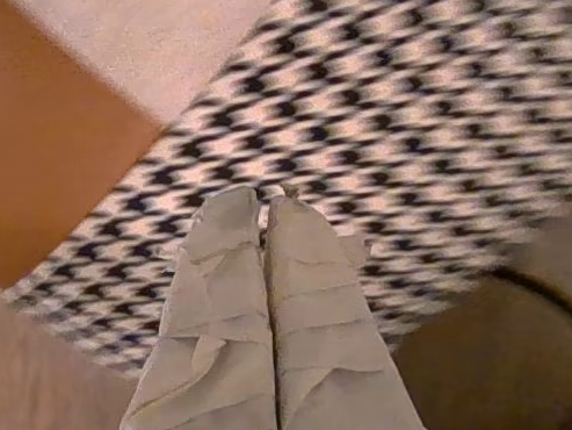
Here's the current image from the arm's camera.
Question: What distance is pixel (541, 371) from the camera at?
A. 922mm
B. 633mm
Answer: B

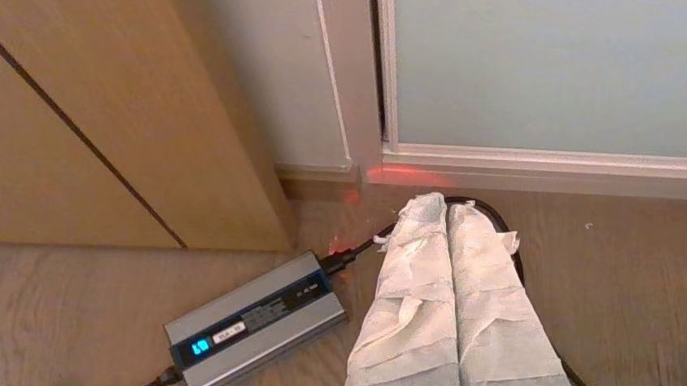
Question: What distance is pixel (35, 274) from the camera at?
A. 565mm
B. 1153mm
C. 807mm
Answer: C

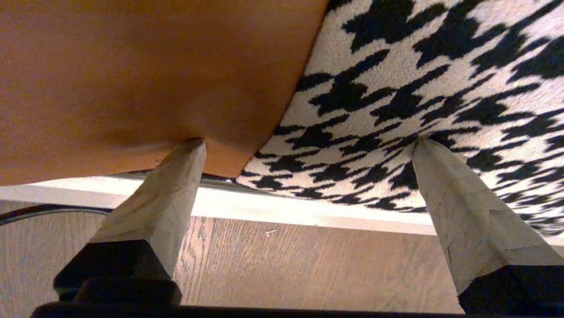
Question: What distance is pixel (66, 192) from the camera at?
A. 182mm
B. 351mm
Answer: A

